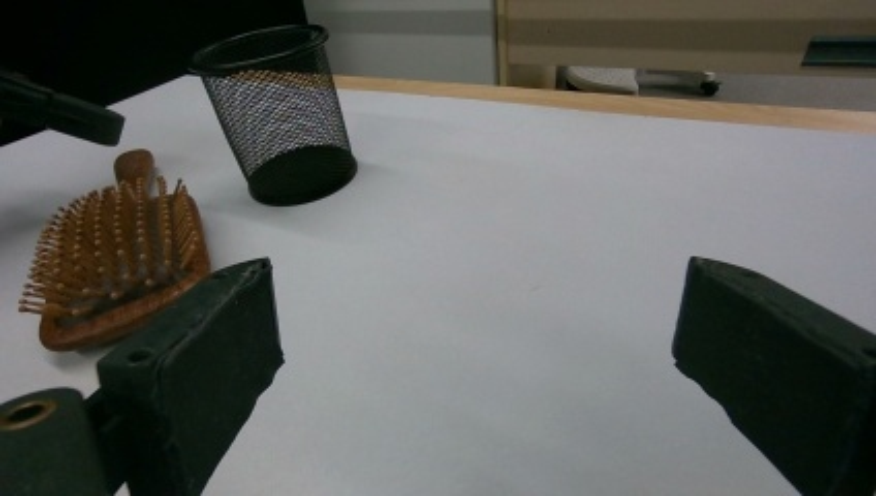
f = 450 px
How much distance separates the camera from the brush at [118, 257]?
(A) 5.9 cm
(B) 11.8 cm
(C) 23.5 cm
C
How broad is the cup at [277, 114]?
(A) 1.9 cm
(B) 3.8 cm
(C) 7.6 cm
C
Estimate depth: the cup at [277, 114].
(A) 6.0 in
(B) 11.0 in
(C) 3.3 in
B
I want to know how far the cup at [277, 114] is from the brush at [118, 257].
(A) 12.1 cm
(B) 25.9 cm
A
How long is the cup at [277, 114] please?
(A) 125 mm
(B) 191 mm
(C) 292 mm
A
